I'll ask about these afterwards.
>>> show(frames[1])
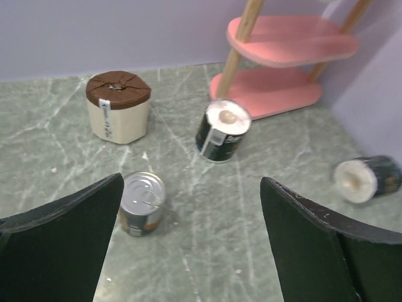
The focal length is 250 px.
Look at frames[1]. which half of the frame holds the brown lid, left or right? left
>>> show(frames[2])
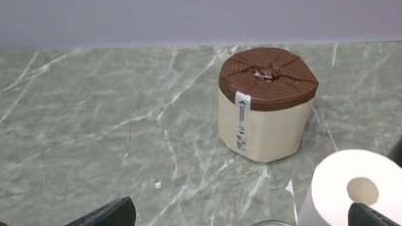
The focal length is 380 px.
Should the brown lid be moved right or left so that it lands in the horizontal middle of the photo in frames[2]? left
